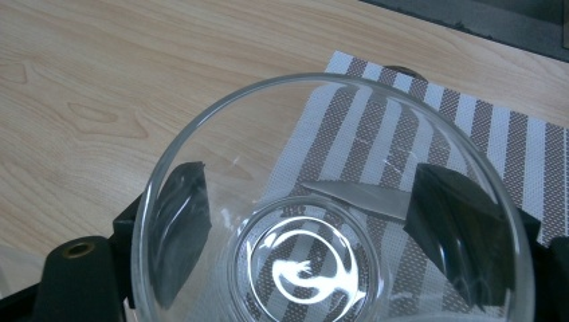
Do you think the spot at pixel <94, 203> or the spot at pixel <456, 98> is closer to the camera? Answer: spot at pixel <94, 203>
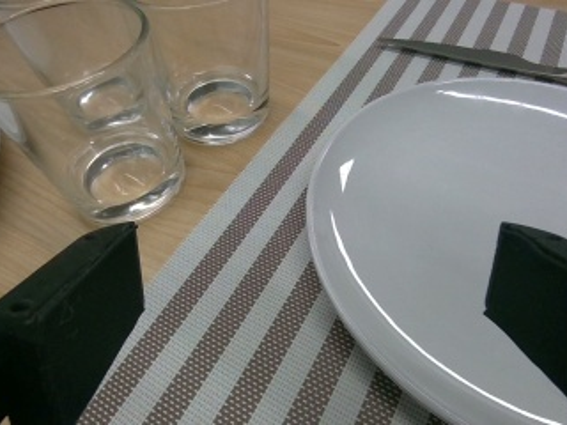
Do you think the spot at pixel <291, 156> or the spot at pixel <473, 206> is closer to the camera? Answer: spot at pixel <473, 206>
